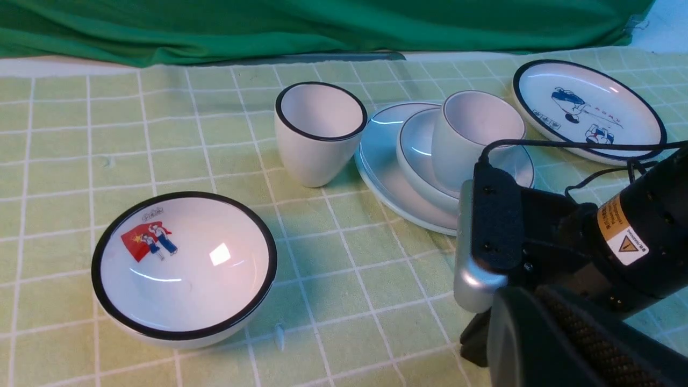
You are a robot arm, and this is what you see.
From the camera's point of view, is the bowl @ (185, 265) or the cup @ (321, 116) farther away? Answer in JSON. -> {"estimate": "cup"}
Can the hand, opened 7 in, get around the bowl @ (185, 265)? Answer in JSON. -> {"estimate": true}
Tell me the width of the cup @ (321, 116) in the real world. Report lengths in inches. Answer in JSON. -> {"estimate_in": 2.8}
